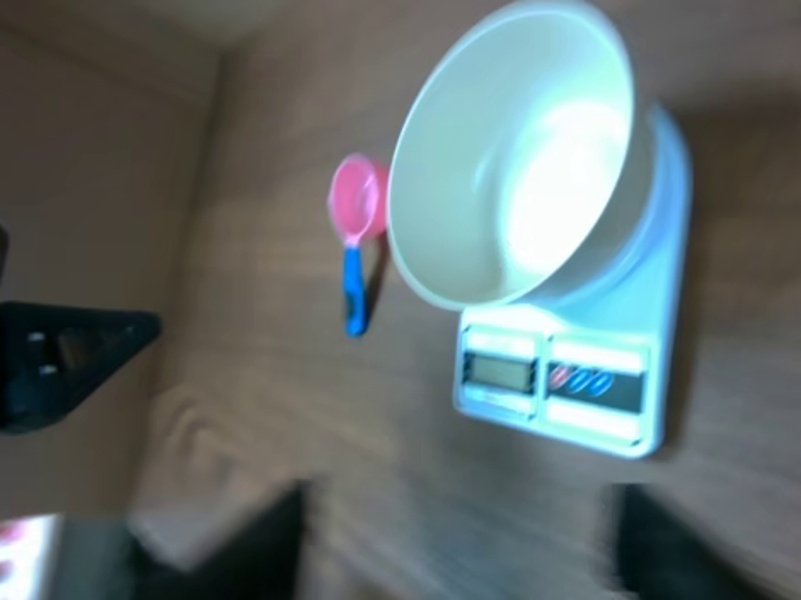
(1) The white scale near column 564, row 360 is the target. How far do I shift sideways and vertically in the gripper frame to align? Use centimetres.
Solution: Right: 5.6 centimetres; down: 9.9 centimetres.
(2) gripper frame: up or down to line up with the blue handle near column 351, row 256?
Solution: Down.
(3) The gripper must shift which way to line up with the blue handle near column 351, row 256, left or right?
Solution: Left.
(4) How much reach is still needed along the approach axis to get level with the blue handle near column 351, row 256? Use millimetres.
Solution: 408 millimetres.
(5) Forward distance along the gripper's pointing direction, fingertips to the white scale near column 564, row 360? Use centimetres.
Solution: 22.2 centimetres.
